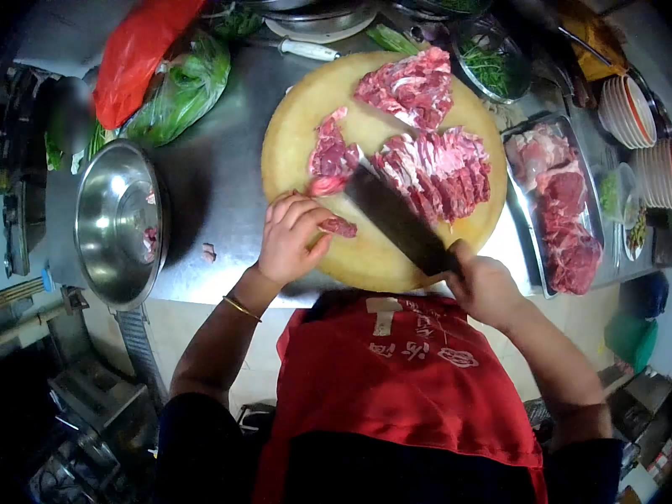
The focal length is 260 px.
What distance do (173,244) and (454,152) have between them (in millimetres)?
557

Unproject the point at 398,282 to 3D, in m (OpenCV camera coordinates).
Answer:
(0.101, 0.049, 0.406)

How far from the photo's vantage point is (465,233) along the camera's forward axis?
386mm

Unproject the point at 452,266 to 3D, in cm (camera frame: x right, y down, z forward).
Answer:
(15.2, 2.0, 31.3)

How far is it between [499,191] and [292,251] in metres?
0.356

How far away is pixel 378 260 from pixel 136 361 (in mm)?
1949

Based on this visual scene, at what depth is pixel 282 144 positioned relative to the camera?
0.381 metres

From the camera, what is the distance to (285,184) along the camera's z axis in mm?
386

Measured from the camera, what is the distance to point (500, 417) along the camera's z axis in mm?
151

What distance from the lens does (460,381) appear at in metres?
0.194

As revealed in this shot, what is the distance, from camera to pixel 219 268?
47.7 cm

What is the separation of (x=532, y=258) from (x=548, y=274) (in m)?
0.051

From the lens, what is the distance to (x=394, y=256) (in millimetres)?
398

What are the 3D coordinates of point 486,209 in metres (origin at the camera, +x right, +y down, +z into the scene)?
(0.253, -0.072, 0.376)

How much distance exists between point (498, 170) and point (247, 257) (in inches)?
18.91

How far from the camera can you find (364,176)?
37.8cm

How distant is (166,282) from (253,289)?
1.000 feet

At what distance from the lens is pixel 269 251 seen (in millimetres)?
356
